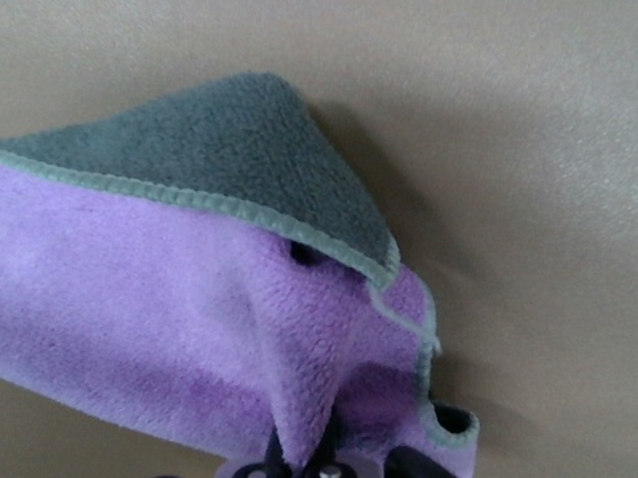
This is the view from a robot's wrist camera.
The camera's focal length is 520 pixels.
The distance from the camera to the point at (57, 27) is 0.168 metres.
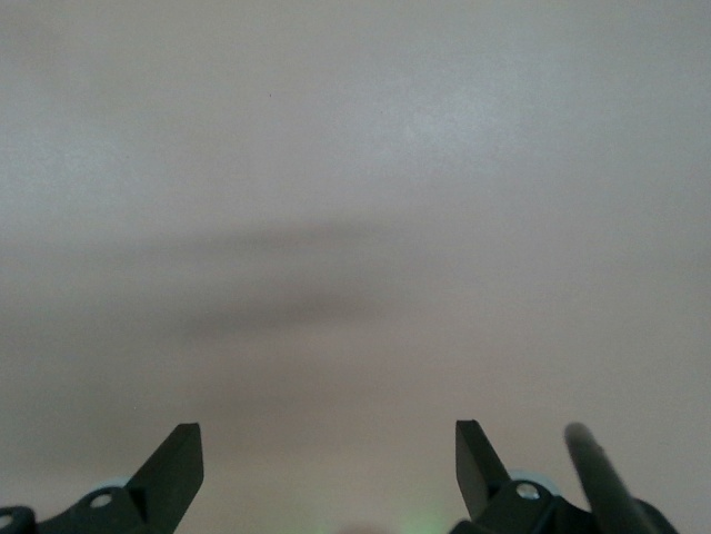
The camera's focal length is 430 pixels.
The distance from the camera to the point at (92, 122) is 0.551 metres.
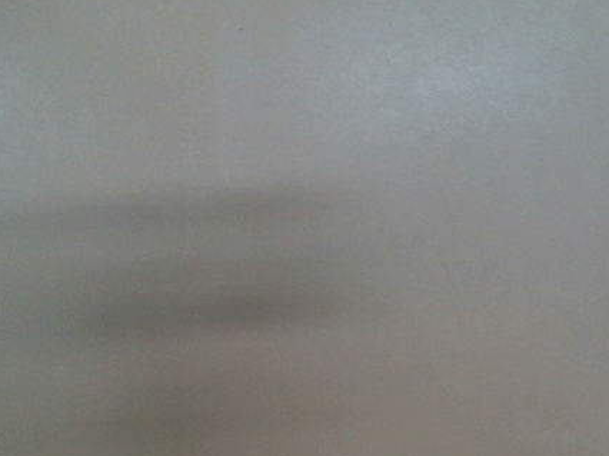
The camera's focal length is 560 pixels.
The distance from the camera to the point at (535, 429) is 0.581 metres.
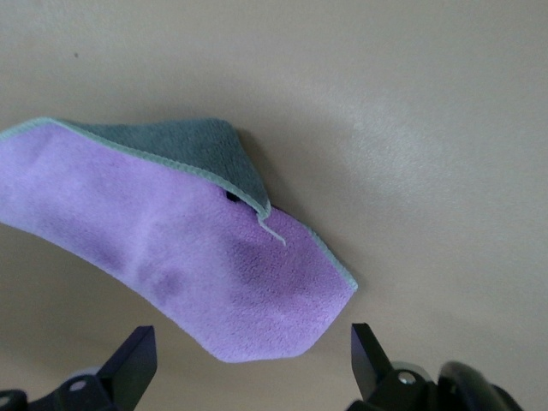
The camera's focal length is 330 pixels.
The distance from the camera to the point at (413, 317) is 0.220 metres.
